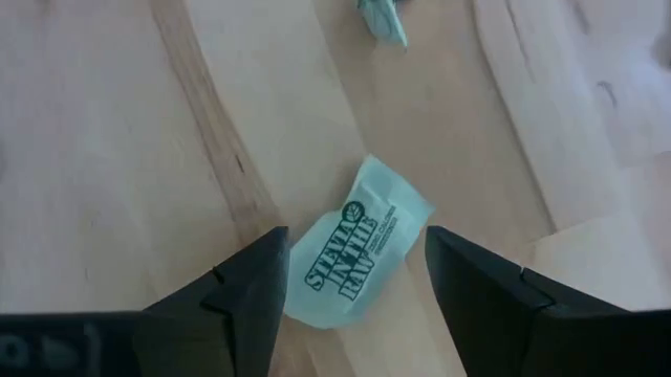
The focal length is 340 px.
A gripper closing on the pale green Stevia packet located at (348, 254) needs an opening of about 0.032 m.
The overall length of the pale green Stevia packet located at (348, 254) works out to 0.061 m.
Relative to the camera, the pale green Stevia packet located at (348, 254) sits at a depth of 0.119 m.
